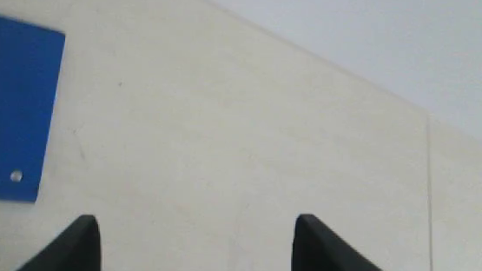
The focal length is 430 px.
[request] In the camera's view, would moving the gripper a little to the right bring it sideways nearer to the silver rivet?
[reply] no
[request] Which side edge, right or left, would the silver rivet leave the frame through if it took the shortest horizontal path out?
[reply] left
